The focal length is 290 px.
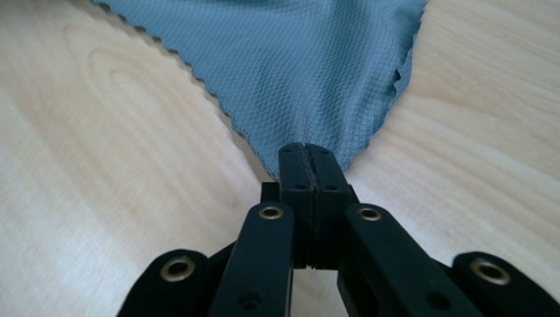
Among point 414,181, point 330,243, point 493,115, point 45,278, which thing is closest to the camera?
point 330,243

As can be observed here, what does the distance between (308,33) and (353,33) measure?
26mm

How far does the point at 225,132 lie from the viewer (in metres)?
0.138

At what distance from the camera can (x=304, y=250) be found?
8.0 centimetres

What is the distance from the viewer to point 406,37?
0.174 metres

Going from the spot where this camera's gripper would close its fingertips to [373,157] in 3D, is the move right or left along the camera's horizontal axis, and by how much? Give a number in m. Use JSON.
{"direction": "right", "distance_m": 0.035}

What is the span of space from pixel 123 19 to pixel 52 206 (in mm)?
121

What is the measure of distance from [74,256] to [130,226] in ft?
0.072

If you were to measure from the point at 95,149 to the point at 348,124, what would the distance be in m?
0.116

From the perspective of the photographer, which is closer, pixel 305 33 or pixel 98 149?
pixel 98 149

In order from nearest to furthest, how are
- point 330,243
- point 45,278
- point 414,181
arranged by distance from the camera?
point 330,243 < point 45,278 < point 414,181

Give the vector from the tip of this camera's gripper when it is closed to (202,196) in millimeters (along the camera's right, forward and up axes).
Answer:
(-42, 12, -8)

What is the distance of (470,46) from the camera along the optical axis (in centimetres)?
18.0

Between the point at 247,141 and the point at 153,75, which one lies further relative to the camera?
the point at 153,75

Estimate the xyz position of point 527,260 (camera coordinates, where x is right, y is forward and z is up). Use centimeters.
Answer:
(10.2, 11.7, -4.2)

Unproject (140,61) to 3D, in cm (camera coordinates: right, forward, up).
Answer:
(-7.7, 16.0, 5.5)

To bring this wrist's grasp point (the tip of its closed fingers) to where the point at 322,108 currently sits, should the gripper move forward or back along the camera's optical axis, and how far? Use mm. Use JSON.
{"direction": "forward", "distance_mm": 20}

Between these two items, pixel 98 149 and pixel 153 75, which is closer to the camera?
pixel 98 149

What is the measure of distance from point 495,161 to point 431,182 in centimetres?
3.8

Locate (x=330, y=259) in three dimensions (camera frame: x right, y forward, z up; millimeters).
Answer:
(14, 79, -27)

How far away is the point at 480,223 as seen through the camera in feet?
0.406

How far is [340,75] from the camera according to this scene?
0.146 meters

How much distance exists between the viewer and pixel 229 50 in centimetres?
15.8

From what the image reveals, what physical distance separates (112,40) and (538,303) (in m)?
0.208

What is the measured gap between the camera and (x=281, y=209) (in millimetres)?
73

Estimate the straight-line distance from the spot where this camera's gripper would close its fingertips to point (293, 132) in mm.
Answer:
24

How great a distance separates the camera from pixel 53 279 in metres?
0.106
